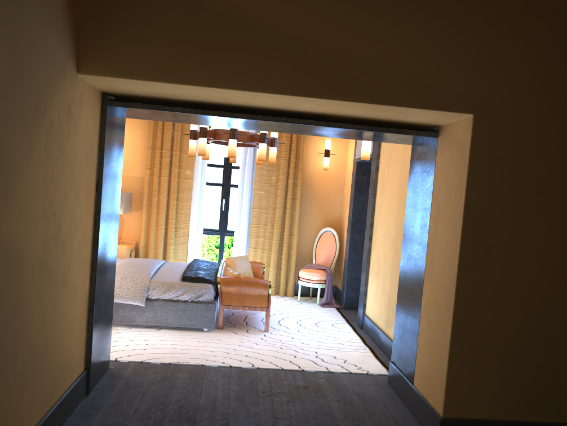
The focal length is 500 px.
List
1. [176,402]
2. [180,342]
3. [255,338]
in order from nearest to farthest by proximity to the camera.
[176,402] < [180,342] < [255,338]

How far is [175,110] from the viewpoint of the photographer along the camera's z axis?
11.9ft

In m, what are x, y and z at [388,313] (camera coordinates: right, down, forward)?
(1.12, 1.07, 5.31)

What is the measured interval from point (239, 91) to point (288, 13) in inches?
22.4

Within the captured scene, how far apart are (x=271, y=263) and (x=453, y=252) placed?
4.64 meters

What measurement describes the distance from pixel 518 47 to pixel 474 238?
4.14 feet

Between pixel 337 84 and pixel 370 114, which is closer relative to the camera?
pixel 337 84

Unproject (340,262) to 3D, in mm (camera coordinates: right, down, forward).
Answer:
(903, 792, 7957)

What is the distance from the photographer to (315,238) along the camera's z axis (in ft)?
26.4

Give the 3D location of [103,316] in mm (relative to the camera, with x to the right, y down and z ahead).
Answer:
(-1410, 808, 3893)

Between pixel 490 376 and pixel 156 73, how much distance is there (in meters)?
2.91

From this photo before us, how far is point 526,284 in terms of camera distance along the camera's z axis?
3.32 meters

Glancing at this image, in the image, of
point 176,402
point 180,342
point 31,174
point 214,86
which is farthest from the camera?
point 180,342

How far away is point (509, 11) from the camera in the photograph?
127 inches

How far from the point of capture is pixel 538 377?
335cm

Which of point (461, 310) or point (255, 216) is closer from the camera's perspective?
point (461, 310)

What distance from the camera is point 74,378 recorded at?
339cm

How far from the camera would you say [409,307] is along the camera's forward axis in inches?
161

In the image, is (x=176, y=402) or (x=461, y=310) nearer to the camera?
(x=461, y=310)

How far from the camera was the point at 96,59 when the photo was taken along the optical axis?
3023 mm

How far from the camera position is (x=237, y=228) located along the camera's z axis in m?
7.84

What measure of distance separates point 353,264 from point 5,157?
567cm

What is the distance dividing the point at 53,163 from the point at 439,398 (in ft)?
9.34
